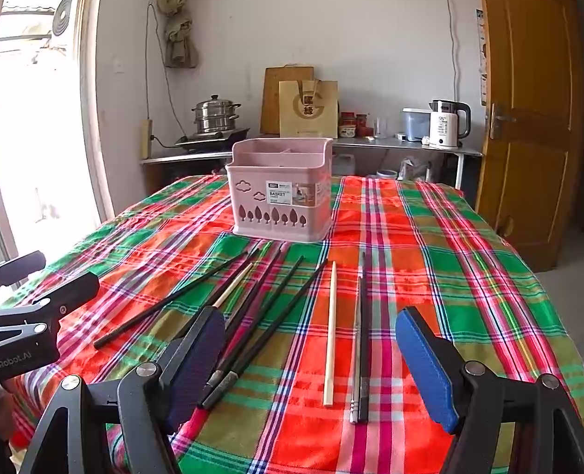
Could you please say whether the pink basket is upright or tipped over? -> The pink basket is standing upright.
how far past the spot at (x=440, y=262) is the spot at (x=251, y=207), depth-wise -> 9 cm.
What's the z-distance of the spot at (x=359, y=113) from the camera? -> 158 cm.
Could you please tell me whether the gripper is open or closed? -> It is open.
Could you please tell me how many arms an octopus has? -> An octopus has eight arms.
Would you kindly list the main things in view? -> Pink basket, chopsticks, plaid tablecloth, kettle, steel pot, paper bag, wooden door, gripper
